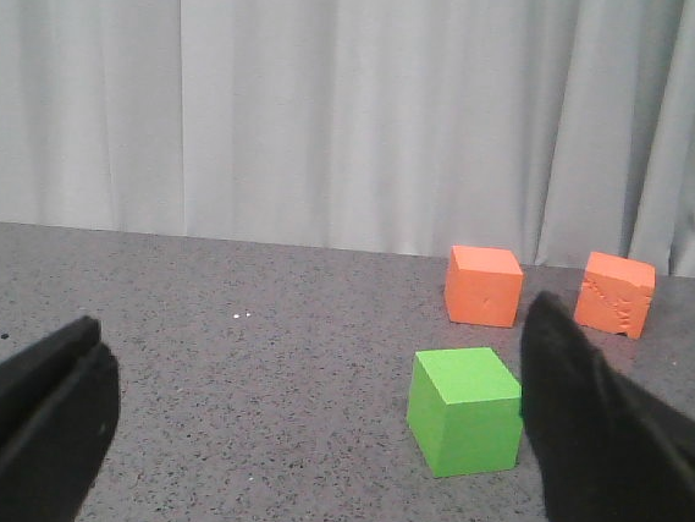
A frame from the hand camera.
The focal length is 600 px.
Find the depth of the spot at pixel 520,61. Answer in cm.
66.8 centimetres
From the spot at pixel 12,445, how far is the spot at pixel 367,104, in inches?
25.9 inches
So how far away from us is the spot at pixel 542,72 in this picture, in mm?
672 millimetres
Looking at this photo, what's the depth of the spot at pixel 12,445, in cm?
7.1 centimetres
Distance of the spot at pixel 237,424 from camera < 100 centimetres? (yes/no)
yes
